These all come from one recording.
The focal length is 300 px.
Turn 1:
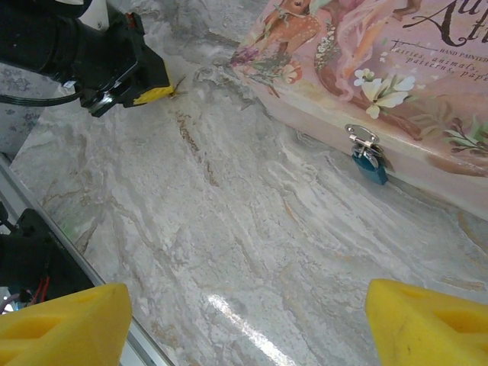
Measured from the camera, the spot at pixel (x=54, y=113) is 0.514 meters away.
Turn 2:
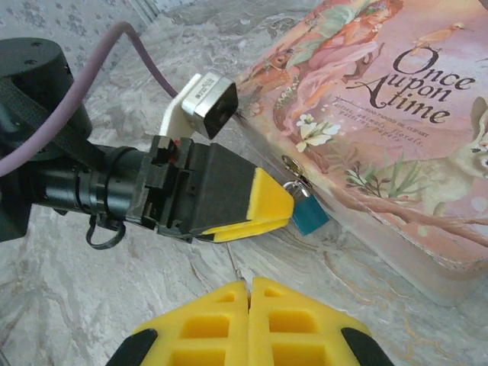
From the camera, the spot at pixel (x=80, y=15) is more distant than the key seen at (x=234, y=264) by 0.411 meters.
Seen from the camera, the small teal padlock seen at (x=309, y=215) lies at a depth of 0.233 meters.
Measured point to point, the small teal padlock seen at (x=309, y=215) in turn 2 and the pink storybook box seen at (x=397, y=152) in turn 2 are 0.082 meters apart.
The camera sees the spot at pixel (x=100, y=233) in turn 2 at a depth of 0.392 meters.
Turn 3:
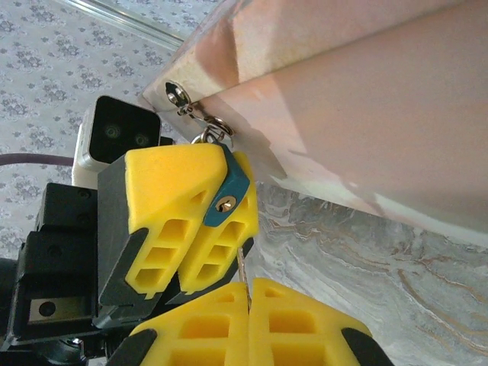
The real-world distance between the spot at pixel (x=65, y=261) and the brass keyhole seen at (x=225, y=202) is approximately 0.079 meters.
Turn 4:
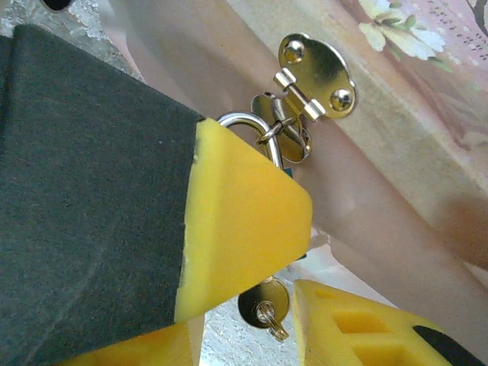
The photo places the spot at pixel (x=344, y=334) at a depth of 0.061 meters.
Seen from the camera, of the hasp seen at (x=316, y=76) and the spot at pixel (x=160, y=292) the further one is the hasp seen at (x=316, y=76).
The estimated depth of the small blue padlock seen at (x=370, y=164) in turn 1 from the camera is 0.216 meters.
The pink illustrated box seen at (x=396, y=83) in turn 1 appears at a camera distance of 0.176 meters.
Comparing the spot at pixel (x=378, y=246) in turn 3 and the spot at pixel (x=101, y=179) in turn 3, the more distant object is the spot at pixel (x=378, y=246) in turn 3.
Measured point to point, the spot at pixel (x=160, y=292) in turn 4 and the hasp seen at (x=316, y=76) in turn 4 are 0.064 meters apart.
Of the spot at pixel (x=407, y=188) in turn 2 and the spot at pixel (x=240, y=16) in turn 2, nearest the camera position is the spot at pixel (x=407, y=188) in turn 2.
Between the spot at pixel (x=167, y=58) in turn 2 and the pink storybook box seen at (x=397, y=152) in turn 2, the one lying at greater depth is the spot at pixel (x=167, y=58) in turn 2.
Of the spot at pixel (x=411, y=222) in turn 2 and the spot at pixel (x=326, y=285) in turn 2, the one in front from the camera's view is the spot at pixel (x=411, y=222) in turn 2.
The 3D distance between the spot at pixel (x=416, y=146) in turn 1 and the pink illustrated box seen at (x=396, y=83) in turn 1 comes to 0.042 meters.
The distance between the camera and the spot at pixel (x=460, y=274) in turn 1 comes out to 0.204 meters.
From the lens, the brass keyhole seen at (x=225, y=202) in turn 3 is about 0.110 meters away.
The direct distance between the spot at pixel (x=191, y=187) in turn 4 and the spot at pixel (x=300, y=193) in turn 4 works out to 0.030 meters.
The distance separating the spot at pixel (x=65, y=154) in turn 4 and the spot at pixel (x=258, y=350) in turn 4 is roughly 0.197 meters.
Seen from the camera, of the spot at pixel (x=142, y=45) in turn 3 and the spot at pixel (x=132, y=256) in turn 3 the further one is the spot at pixel (x=142, y=45) in turn 3.
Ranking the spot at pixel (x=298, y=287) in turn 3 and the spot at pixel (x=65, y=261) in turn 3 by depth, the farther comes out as the spot at pixel (x=298, y=287) in turn 3.
